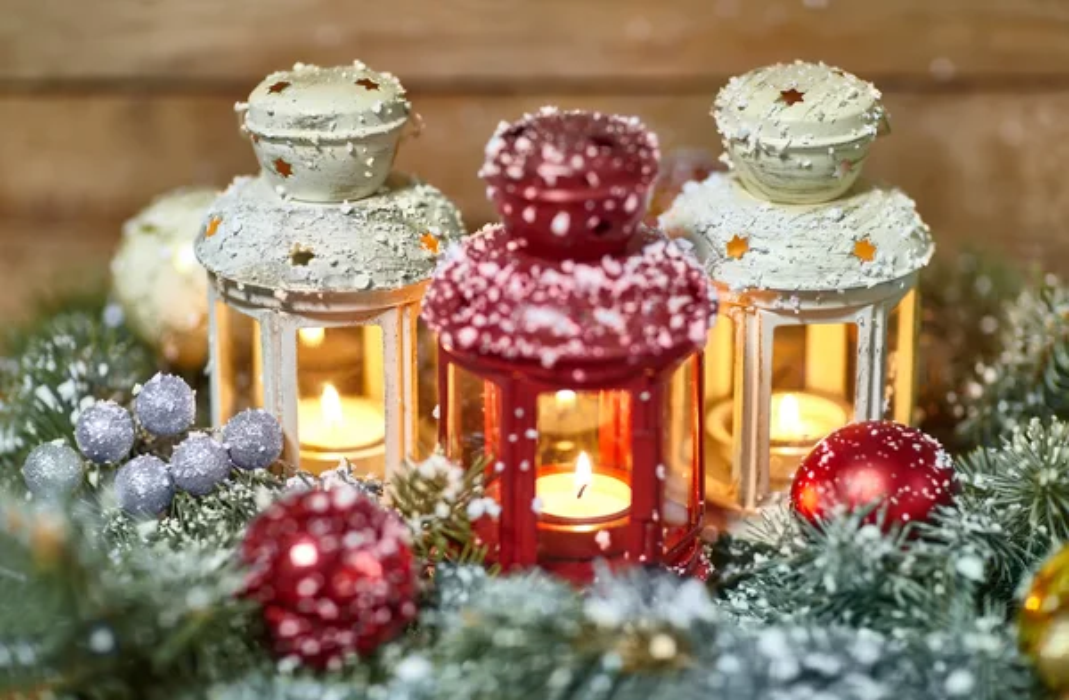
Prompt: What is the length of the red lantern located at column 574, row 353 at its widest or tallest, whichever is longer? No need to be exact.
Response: 18 cm, roughly.

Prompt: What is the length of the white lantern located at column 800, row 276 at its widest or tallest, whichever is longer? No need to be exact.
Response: 18 cm, roughly.

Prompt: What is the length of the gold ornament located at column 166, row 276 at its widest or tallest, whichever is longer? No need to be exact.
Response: 8 cm, roughly.

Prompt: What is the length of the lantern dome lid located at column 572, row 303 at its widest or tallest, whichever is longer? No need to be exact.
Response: 11 cm, roughly.

